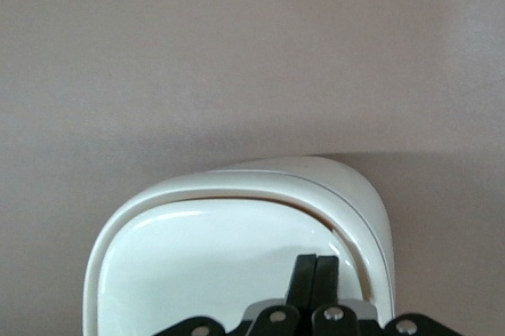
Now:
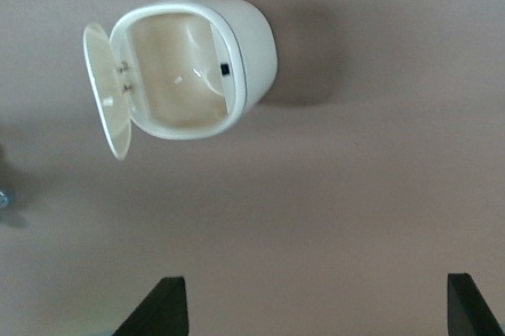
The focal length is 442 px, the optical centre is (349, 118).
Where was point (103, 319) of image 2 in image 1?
out of view
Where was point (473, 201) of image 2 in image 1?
out of view
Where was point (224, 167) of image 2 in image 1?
out of view
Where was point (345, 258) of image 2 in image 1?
out of view
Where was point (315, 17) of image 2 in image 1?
[460, 200]
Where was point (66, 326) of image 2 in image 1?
out of view
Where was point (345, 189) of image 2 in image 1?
out of view
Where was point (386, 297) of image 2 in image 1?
out of view
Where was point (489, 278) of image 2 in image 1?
out of view
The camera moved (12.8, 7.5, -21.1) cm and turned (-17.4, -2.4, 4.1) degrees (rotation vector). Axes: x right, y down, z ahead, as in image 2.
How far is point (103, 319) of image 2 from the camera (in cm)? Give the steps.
Same point in image 1: out of view, so can't triangulate
Estimated depth ≈ 73.5 cm
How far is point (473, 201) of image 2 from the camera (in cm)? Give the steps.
Same point in image 1: out of view, so can't triangulate
Estimated depth ≈ 55.4 cm
